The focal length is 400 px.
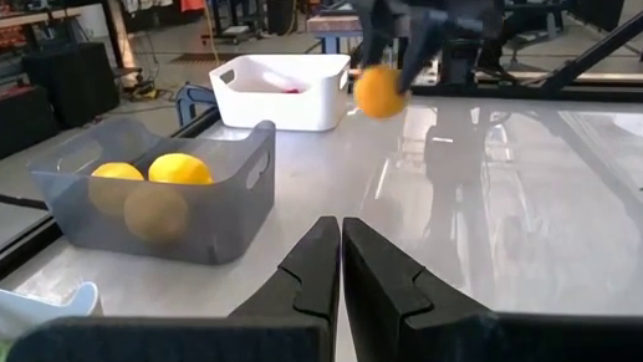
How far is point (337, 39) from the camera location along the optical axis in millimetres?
1741

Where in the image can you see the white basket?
(277, 92)

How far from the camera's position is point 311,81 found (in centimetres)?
65.9

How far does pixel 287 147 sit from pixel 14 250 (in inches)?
12.46

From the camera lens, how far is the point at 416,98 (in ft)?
2.23

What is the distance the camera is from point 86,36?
133.12 inches

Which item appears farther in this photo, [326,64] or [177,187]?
[326,64]

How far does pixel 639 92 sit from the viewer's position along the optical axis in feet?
2.00

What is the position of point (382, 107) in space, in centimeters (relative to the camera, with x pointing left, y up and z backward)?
(-6.5, 7.9, -43.5)

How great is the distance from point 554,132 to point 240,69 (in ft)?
1.57

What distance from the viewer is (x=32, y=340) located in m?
0.03

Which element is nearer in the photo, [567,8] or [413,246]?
[413,246]

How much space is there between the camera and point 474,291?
301mm

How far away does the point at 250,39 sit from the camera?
5332 millimetres

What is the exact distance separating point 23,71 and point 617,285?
12.511ft

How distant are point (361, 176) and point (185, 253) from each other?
21.3 cm

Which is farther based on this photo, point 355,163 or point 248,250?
point 355,163

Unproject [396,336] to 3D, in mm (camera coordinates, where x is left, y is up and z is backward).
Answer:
(-11, -24, -62)
